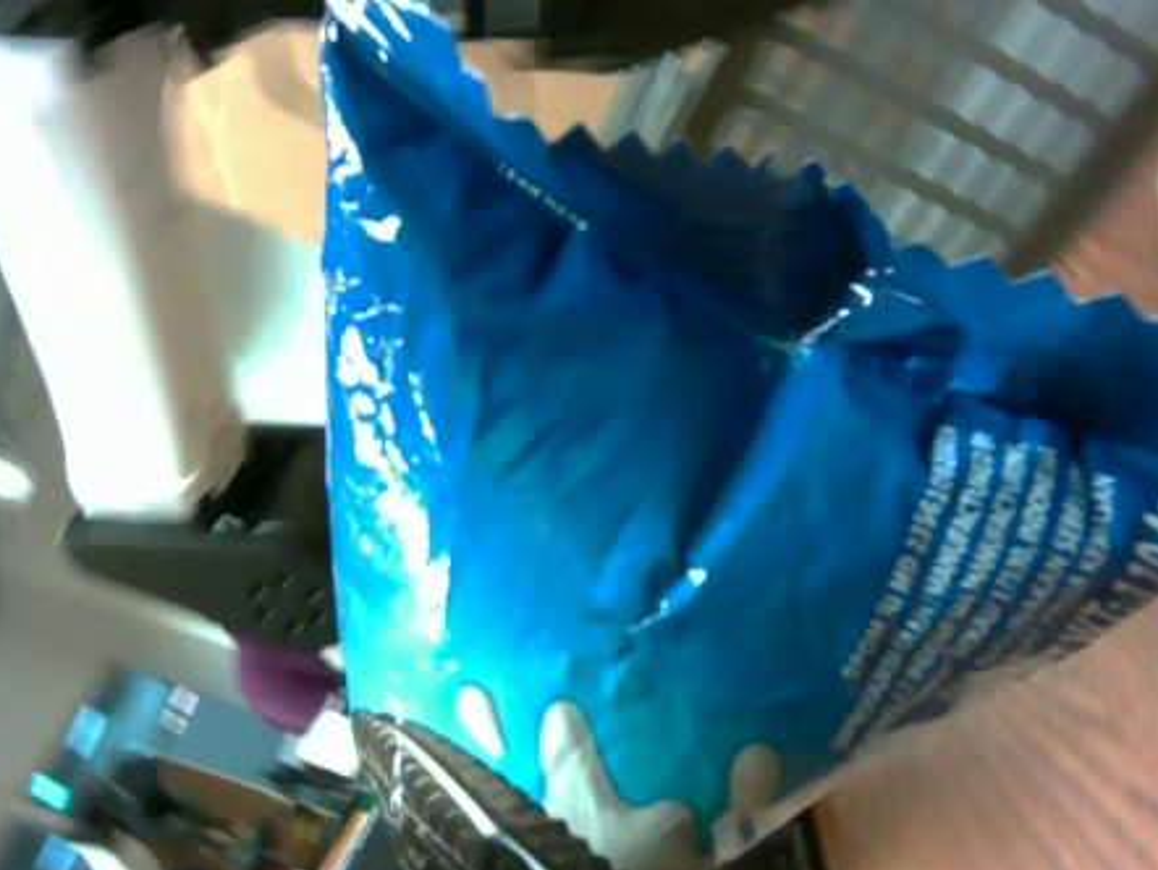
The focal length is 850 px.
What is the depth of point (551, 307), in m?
0.064
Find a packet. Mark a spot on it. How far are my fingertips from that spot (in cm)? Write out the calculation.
Where the fingertips would meet: pixel (524, 780), depth ≈ 9.5 cm
Packet: pixel (771, 475), depth ≈ 6.1 cm
Ahead = object depth − fingertip depth = 6.1 − 9.5 = -3.4 cm
Right of the fingertips ≈ 1.8 cm
Down from the fingertips ≈ -3.4 cm
Distance = √(ahead² + right² + down²) = √((-3.4)² + 1.8² + (-3.4)²) = 5.1 cm
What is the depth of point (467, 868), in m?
0.061
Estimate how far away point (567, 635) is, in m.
0.061
